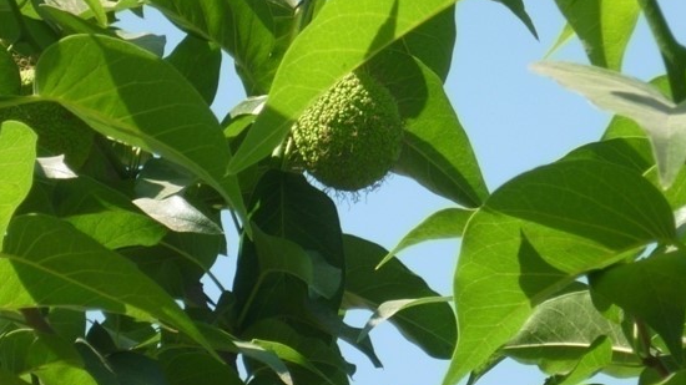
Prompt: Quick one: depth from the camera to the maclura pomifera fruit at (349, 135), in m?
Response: 0.877 meters

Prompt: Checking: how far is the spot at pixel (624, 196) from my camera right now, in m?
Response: 0.640 meters

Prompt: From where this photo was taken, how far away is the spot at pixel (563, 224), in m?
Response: 0.649 meters

